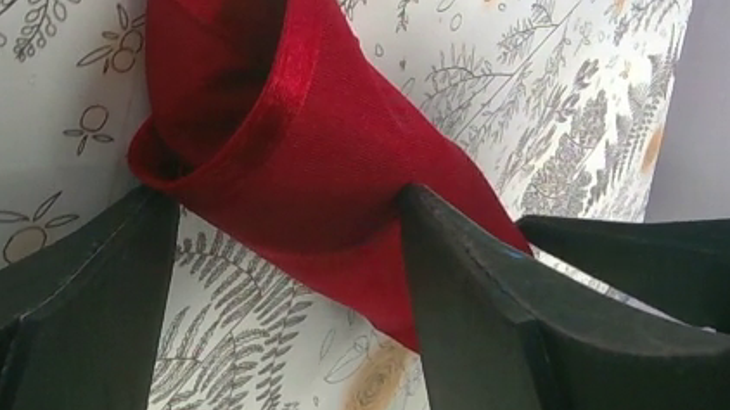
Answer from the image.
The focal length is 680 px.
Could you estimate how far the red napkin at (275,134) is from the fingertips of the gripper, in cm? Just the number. 2.6
